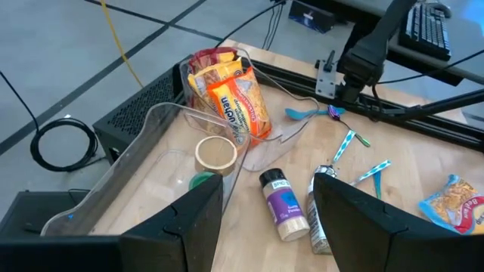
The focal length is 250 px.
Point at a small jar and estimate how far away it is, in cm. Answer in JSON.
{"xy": [288, 216], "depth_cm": 36.6}
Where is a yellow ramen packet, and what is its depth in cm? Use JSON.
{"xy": [234, 94], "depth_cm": 45.8}
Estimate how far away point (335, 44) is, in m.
2.782
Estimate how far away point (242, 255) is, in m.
0.362
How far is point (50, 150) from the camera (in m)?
1.314
